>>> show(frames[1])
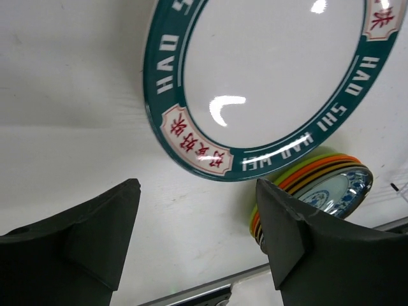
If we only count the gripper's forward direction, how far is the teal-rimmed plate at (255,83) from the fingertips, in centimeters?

7.3

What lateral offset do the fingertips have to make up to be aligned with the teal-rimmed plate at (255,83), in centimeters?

right: 4.2

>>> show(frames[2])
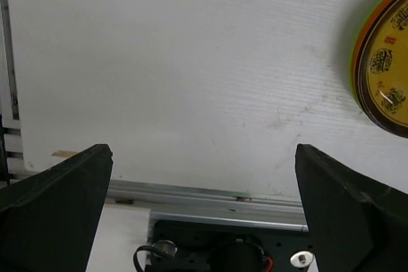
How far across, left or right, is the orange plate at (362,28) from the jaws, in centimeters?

right: 13.7

